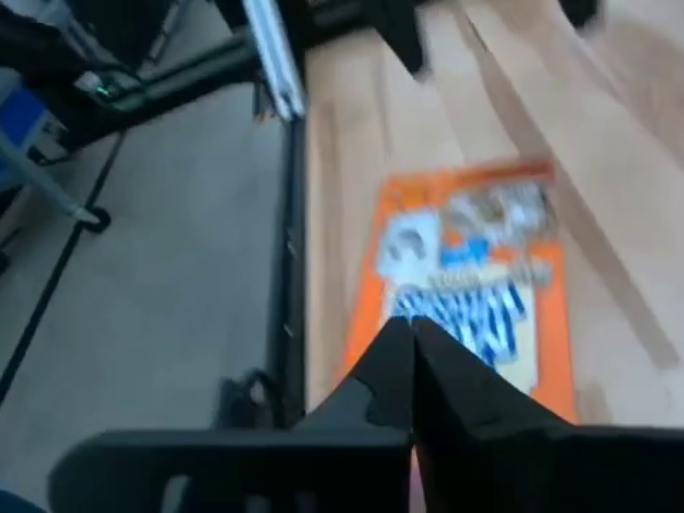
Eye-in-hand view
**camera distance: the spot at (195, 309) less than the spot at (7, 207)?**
Yes

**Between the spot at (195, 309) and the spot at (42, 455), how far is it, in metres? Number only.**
0.62

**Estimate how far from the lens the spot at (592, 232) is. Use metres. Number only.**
0.20

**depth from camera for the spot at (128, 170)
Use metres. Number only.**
2.58

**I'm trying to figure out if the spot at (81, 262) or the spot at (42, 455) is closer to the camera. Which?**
spot at (42, 455)

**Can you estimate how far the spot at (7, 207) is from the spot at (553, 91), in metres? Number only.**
3.12

